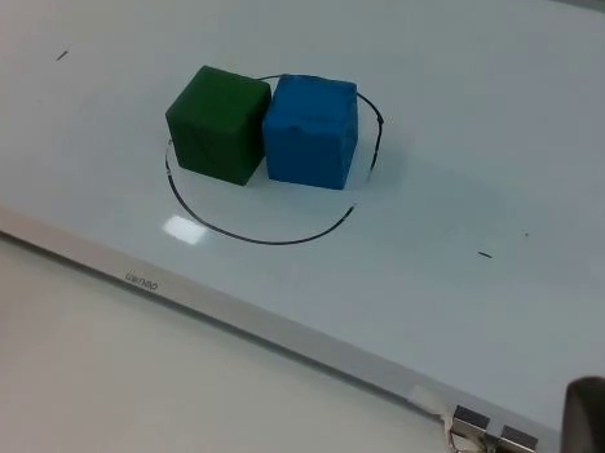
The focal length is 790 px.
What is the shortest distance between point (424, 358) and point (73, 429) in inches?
7.34

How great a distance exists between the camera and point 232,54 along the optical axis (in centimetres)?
60.5

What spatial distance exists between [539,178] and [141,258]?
257mm

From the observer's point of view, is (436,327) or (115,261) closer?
(436,327)

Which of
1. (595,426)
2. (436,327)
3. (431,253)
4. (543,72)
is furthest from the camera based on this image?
(543,72)

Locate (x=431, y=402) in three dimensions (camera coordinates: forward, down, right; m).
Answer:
(0.407, 0.091, 0.067)

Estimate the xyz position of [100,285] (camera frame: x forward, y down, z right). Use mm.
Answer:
(473, 35, -119)

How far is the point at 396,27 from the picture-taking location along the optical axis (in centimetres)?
61.6

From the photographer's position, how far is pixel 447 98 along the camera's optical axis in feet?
1.833

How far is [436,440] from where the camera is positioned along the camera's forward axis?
0.398 meters

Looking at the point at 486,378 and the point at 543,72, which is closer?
the point at 486,378

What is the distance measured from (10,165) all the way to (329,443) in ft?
0.962

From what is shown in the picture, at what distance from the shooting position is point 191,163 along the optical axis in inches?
20.35

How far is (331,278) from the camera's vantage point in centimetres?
46.2

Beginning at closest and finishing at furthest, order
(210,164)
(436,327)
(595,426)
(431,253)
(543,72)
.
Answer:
1. (595,426)
2. (436,327)
3. (431,253)
4. (210,164)
5. (543,72)

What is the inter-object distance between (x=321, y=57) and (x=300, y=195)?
143 millimetres

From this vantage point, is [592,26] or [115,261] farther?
[592,26]

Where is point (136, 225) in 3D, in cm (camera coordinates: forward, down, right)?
(50.0, -0.1, -10.4)

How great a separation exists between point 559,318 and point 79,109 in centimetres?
36.0

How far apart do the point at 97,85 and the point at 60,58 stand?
1.88 inches

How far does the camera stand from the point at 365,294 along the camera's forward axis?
1.487ft

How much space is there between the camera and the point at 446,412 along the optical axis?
40.2cm

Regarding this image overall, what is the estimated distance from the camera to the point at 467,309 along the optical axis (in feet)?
1.451
